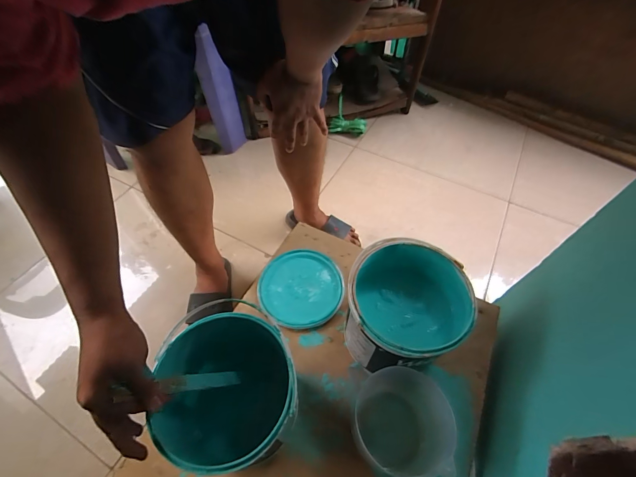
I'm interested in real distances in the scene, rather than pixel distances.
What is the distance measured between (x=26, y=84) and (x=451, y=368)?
2.227 ft

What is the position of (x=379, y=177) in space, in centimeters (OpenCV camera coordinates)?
(21.9, -21.6, 112.1)

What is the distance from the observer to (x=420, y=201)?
1071mm

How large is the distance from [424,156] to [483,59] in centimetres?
49.9

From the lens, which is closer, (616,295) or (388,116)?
(616,295)

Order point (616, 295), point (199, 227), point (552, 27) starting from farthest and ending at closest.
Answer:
point (552, 27) > point (199, 227) > point (616, 295)

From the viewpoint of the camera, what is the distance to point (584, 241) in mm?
503

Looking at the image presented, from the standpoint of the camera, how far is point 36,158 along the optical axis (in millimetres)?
309

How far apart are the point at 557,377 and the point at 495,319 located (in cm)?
15.0

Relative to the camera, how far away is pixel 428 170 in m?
1.17

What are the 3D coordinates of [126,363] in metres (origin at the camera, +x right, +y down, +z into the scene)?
(-0.191, 0.125, 0.315)

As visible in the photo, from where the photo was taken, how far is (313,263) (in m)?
0.69

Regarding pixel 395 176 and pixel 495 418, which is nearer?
pixel 495 418

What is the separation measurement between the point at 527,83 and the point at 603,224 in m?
0.99

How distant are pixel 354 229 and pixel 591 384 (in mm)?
625

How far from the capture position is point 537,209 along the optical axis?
101.6 cm

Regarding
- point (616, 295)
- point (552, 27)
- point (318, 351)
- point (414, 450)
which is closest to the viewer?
point (616, 295)

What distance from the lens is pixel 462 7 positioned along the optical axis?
1291mm

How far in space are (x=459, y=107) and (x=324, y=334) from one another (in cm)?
114.6

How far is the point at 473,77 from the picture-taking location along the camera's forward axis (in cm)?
132.1

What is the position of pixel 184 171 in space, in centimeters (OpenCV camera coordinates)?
(-25.3, -12.7, 59.8)

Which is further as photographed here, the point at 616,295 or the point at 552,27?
the point at 552,27

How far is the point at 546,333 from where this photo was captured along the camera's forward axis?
521 millimetres
